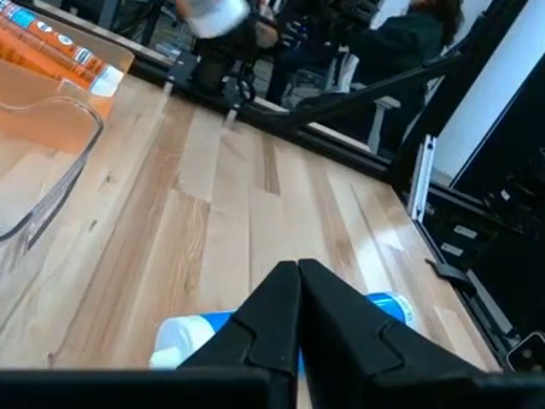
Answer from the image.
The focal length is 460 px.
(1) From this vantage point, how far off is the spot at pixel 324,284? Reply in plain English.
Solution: It's 4 inches away.
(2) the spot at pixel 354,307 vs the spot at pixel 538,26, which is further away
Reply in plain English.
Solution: The spot at pixel 538,26, by depth.
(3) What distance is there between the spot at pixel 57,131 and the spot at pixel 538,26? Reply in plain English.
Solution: Estimated: 137 inches.
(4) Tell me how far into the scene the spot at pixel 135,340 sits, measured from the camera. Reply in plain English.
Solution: The camera is 12 inches from the spot at pixel 135,340.
